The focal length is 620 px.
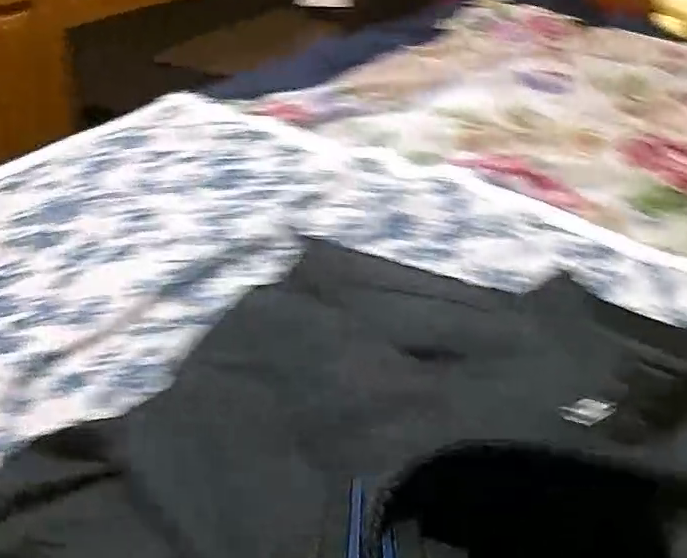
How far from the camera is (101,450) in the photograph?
0.309 metres

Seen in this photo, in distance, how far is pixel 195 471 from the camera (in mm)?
298

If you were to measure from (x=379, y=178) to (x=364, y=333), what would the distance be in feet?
0.890

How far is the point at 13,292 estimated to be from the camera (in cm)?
44.8

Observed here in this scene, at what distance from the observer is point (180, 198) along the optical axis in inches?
22.66

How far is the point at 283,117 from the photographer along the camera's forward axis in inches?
29.63

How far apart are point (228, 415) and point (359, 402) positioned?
2.83 inches

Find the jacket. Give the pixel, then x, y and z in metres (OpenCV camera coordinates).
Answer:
(172, 456), at (-0.087, 0.088, 0.303)

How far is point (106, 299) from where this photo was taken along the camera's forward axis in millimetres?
446

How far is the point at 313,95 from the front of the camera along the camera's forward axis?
2.719ft

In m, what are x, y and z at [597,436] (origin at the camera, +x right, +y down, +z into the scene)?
(0.144, 0.088, 0.330)

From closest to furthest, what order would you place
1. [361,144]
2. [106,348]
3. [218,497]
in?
[218,497] → [106,348] → [361,144]

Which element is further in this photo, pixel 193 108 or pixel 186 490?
pixel 193 108

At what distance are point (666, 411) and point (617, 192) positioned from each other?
363 mm

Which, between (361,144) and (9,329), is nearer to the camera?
(9,329)

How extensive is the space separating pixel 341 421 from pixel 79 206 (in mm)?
366

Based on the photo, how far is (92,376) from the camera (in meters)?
0.379

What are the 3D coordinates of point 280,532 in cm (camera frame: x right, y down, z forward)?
(-3.0, 11.5, 27.2)
